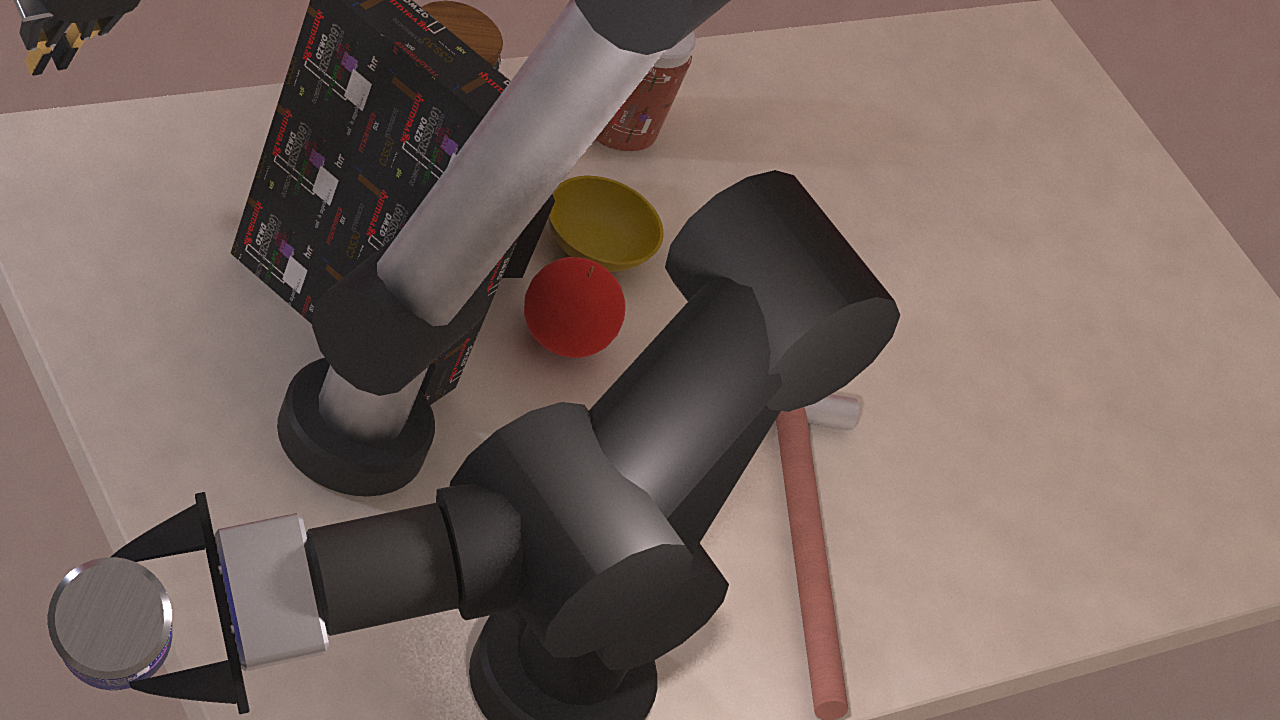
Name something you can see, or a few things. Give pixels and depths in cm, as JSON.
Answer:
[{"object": "can", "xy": [111, 622], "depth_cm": 148.1}]

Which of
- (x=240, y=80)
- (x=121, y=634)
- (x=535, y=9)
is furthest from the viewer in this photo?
(x=535, y=9)

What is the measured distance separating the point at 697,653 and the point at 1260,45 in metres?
2.719

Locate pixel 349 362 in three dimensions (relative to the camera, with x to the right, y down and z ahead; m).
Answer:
(-0.205, 0.002, 1.944)

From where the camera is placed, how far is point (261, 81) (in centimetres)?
364.1

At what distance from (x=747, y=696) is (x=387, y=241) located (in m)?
0.427

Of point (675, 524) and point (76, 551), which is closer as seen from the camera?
point (675, 524)

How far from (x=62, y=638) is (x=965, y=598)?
0.886 m

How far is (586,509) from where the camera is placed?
1543 mm

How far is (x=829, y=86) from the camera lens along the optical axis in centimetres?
253.3

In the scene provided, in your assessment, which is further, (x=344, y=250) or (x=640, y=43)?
(x=344, y=250)

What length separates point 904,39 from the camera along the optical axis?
8.591ft

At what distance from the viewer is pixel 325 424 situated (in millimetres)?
2015

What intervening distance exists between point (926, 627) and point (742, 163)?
50.0cm

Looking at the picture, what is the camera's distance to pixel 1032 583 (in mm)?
2191

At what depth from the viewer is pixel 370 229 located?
203.3cm

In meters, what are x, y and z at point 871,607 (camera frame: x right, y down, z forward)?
(0.178, 0.191, 2.118)

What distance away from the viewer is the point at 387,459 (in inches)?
79.20
